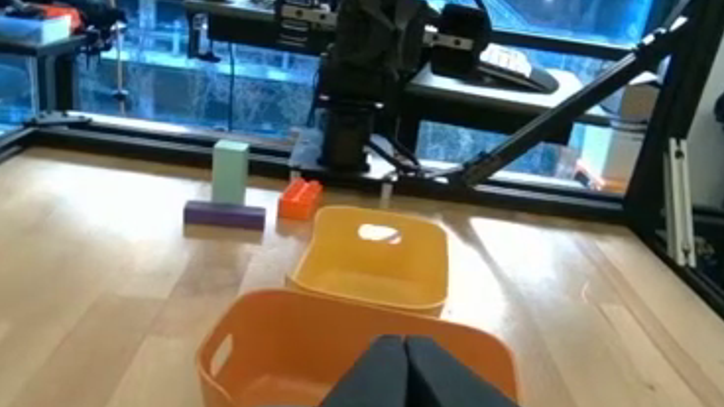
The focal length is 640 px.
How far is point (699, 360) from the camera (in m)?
0.49
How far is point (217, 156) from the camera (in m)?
0.62
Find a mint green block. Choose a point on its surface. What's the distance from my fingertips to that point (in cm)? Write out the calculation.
Where the fingertips would meet: at (403, 364), depth ≈ 11.0 cm
Mint green block: at (231, 150), depth ≈ 61.3 cm
Forward = object depth − fingertip depth = 61.3 − 11.0 = 50.3 cm
Right of the fingertips ≈ -11.9 cm
Down from the fingertips ≈ -11.9 cm
Total distance = √(forward² + right² + down²) = √(50.3² + (-11.9)² + (-11.9)²) = 53.0 cm
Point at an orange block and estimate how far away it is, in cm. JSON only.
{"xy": [301, 197], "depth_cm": 65.8}
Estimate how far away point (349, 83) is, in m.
0.66
